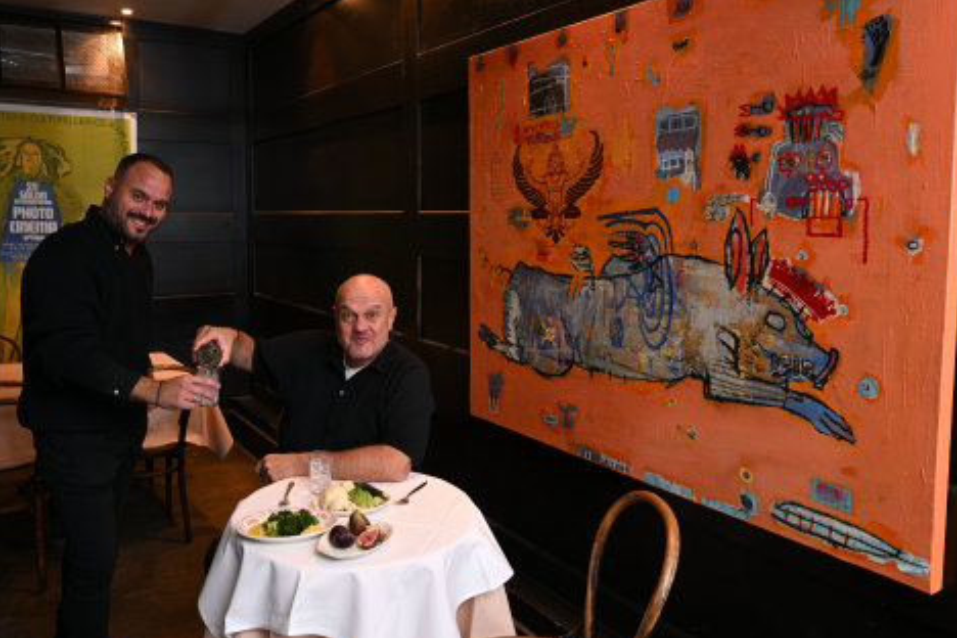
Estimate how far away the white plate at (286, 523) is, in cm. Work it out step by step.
Opposite edges: (237, 534), (335, 518)
Physical size ≈ 24.3 cm
Size in the image = √((335 - 237)² + (534 - 518)²) = 99 px
Focal length ≈ 720 px
Depth = focal length × physical size / size in the image = 720 × 24.3 / 99 = 176.7 cm
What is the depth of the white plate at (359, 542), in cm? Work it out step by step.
Opposite edges: (316, 541), (389, 540)
Physical size ≈ 16.0 cm
Size in the image = √((389 - 316)² + (541 - 540)²) = 73 px
Depth = focal length × physical size / size in the image = 720 × 16.0 / 73 = 157.8 cm
